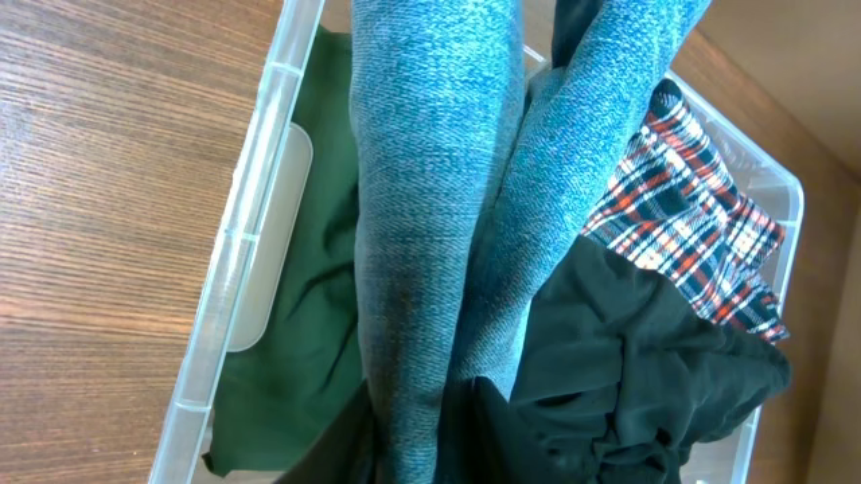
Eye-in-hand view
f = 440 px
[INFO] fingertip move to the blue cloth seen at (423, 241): 0.0 inches left, 1.5 inches up, 0.1 inches back
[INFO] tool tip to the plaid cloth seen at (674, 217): 8.4 inches
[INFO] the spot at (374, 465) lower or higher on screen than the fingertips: lower
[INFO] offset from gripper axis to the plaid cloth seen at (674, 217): 5.5 inches right, 0.9 inches down
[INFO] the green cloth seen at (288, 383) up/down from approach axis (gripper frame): 3.2 inches down
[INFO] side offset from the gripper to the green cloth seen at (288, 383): 2.7 inches left
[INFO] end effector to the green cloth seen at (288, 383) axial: 3.4 inches
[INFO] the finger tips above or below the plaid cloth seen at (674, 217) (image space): below
